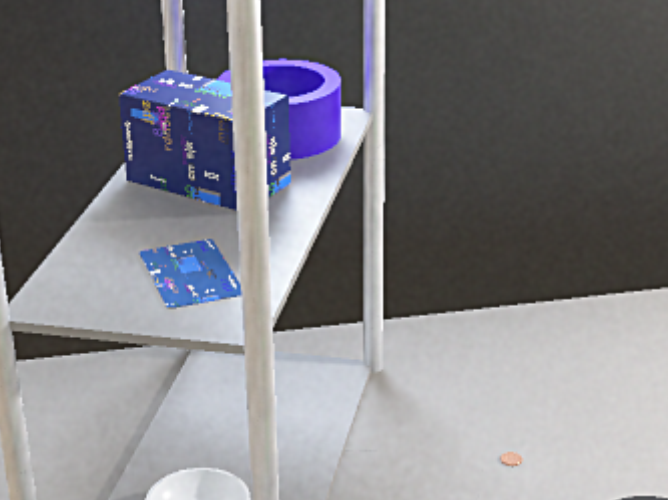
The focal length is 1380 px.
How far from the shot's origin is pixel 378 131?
1.206 meters

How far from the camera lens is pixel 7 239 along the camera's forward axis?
1.448 metres

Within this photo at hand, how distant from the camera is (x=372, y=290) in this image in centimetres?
127.8

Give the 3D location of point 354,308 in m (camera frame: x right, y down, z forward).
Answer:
(0.023, 0.067, 1.573)

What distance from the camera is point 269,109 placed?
1020mm

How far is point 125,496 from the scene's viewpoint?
3.744 ft

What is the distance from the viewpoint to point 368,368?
1.314 meters

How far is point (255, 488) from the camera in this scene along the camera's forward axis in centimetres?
90.2

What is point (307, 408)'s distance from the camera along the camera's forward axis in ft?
4.117

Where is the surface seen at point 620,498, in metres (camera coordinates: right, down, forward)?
(0.236, 0.205, 1.140)

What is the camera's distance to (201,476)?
3.733 ft

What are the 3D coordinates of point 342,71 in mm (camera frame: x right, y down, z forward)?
(8, -185, 1438)
